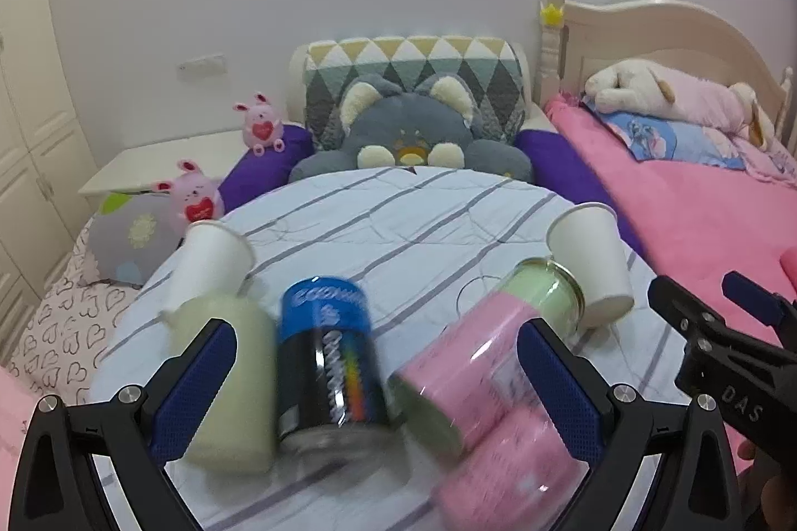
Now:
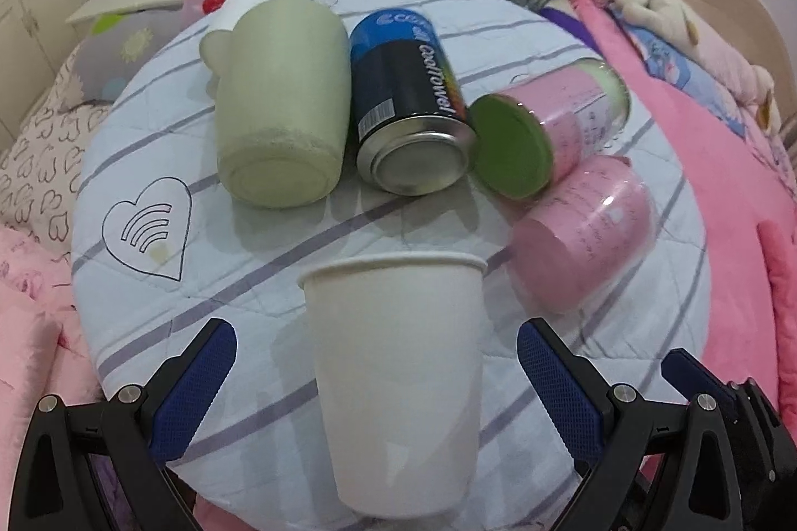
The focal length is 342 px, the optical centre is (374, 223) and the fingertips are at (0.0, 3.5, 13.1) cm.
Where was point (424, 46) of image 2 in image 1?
[330, 334]
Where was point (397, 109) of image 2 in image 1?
[301, 417]
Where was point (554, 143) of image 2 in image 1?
[463, 423]
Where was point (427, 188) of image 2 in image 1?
[354, 457]
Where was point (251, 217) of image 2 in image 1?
[219, 477]
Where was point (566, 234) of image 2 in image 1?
[464, 514]
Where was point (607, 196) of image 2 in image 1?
[513, 467]
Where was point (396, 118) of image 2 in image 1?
[300, 427]
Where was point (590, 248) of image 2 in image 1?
[489, 522]
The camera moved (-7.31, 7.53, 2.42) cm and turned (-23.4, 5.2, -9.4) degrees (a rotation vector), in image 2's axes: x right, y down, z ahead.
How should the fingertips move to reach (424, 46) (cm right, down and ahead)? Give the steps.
Match in image 1: (330, 334)
Lens distortion: too large to triangulate
Depth: about 16.8 cm
Right of the camera: about 2.7 cm
Down from the camera: about -9.7 cm
From the fingertips = (right, down, depth) - fingertips = (2.7, -9.7, 16.8) - (0.0, 3.5, 13.1) = (2.7, -13.2, 3.7) cm
If I closed now, would that point be between the fingertips? no
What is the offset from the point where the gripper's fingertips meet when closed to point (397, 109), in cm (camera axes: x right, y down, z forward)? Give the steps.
Match in image 1: (301, 417)
Lens distortion: too large to triangulate
Depth: about 14.6 cm
Right of the camera: about 1.0 cm
Down from the camera: about -5.1 cm
From the fingertips = (right, down, depth) - fingertips = (1.0, -5.1, 14.6) - (0.0, 3.5, 13.1) = (1.0, -8.6, 1.5) cm
If I closed now, would that point be between the fingertips? no
